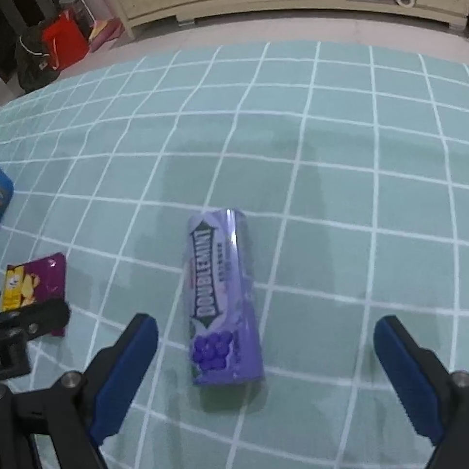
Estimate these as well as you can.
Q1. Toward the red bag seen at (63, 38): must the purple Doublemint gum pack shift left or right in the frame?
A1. left

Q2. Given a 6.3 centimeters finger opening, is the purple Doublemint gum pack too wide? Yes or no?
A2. No

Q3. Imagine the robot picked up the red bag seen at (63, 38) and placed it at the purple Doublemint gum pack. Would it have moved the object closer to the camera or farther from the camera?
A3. closer

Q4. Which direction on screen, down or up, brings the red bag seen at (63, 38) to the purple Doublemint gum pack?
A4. down

